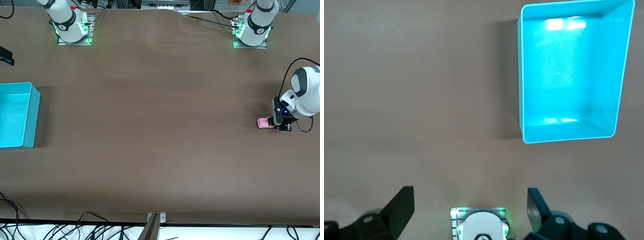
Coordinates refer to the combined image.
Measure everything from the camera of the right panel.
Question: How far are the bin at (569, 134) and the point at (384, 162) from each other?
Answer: 0.571 metres.

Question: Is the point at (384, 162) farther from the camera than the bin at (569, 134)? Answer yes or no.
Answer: Yes.

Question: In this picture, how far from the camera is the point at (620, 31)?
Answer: 0.448 metres.

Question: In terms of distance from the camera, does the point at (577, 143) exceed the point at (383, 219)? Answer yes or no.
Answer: Yes.

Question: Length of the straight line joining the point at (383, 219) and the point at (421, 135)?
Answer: 0.503 metres.

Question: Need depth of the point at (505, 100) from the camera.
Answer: 0.567 metres.

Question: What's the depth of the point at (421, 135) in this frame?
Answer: 0.596 metres.

